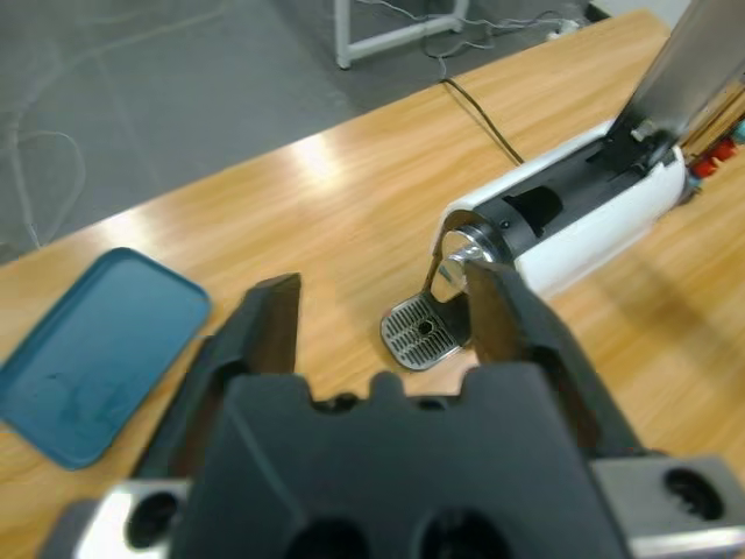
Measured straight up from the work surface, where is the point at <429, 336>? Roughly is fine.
22 mm
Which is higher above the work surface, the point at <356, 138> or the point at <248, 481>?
the point at <248, 481>
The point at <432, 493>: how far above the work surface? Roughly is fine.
367 mm
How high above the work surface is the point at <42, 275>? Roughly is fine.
0 mm
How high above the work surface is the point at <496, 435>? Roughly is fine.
363 mm
